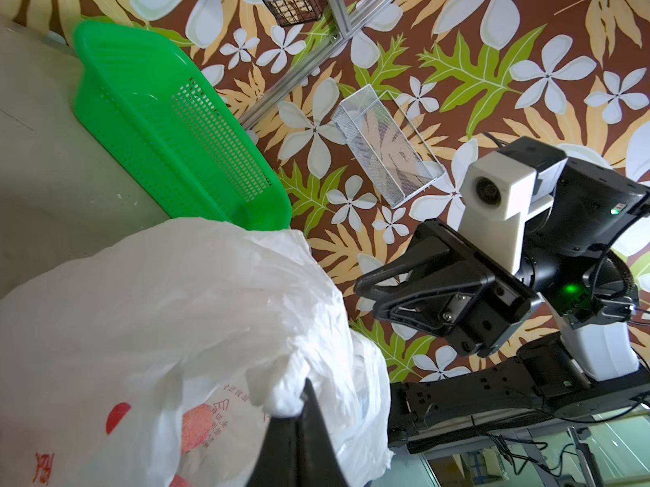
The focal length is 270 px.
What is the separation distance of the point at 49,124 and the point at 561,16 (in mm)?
962

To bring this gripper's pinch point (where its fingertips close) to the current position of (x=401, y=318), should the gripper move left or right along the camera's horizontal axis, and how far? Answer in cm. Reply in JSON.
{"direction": "right", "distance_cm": 6.8}

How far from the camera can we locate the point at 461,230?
9.62 inches

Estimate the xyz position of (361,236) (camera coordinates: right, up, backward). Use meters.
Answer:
(0.102, 0.019, -0.818)

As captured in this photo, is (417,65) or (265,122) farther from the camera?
(265,122)

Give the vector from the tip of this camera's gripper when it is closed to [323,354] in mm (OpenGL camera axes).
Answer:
(8, 11, -6)

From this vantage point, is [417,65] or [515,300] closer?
[515,300]

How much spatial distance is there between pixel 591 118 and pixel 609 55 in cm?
11.7

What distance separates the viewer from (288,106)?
83.8 cm

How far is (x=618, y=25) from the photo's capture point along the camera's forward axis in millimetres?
614

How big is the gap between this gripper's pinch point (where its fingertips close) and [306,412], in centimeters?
2.1

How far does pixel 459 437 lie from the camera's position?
29.83 inches

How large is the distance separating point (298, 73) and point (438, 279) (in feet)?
2.563

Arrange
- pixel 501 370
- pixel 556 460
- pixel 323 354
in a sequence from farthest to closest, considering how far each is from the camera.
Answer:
1. pixel 556 460
2. pixel 501 370
3. pixel 323 354

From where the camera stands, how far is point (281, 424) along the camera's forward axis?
0.071 m

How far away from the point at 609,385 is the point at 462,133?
1.761 ft

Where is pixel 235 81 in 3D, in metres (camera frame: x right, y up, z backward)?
(-0.239, 0.403, -0.699)

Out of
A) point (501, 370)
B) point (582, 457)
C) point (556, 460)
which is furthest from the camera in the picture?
point (556, 460)

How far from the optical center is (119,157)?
1.151 feet

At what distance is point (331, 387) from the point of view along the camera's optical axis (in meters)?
0.105

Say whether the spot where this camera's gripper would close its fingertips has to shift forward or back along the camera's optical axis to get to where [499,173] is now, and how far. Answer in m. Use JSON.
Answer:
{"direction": "forward", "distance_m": 0.080}

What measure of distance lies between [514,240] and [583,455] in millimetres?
770

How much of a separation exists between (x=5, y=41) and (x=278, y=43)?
0.521 meters

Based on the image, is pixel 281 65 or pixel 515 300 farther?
pixel 281 65

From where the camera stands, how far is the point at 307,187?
0.849 m

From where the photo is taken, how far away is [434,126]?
0.727 meters

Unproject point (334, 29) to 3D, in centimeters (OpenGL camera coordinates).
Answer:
(2.2, 54.1, -73.2)
